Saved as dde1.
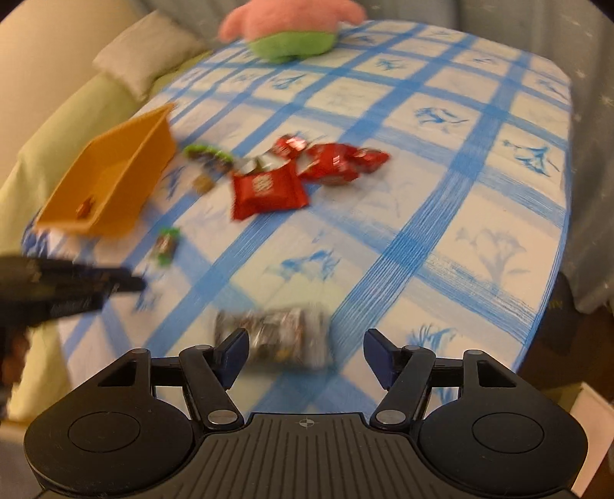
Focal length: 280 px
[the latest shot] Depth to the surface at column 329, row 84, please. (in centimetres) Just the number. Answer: 34.8
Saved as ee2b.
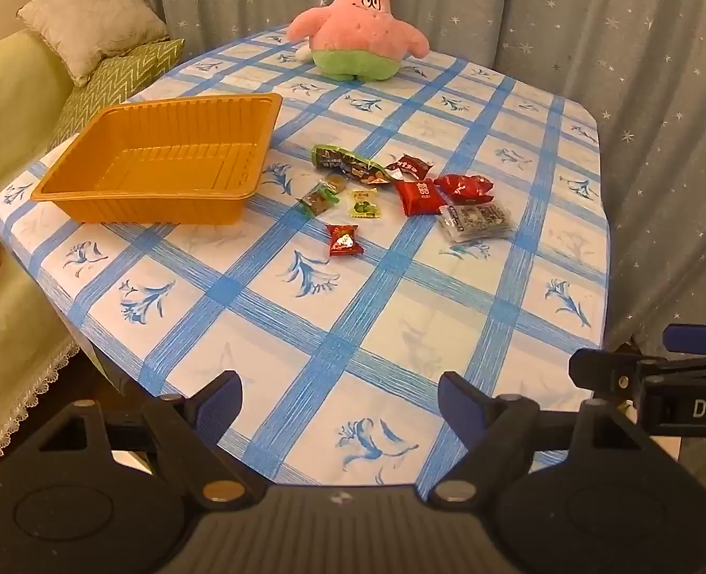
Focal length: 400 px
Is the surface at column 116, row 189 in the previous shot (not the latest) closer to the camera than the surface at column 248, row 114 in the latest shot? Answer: Yes.
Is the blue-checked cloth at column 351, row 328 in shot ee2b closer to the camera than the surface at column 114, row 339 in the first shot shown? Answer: No.
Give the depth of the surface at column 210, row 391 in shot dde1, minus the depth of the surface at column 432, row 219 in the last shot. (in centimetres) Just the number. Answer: -36.5
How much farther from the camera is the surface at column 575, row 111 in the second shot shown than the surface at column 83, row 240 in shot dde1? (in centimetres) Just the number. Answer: 33.5
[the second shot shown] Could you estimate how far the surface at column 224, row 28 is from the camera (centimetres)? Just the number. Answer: 104.1
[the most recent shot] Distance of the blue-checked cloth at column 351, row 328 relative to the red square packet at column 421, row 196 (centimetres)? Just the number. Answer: 17.2
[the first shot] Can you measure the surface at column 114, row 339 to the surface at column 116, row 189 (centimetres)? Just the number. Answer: 16.3
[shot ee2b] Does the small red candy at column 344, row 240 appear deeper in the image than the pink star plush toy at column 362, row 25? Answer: No.
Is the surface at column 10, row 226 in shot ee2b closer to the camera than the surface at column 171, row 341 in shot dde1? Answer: No.
